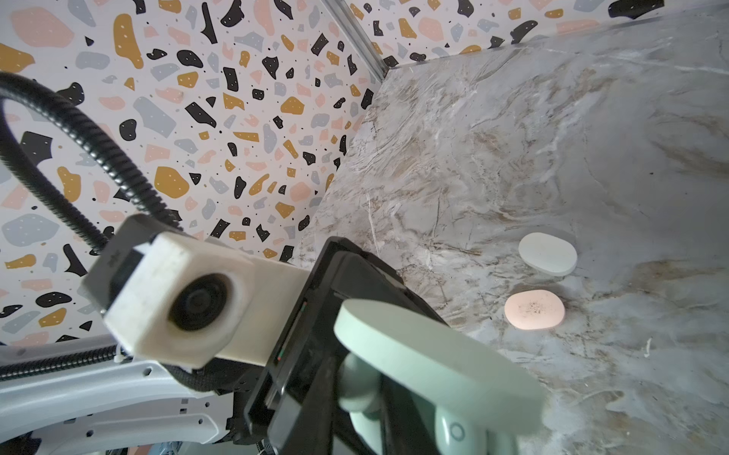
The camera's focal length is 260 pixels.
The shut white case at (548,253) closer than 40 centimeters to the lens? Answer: yes
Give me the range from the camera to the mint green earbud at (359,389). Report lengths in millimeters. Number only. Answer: 82
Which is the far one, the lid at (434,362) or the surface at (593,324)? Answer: surface at (593,324)
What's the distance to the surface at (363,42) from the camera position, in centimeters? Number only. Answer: 69.6
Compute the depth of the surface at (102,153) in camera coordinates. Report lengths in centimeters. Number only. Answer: 10.3
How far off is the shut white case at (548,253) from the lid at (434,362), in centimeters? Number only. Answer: 32.4
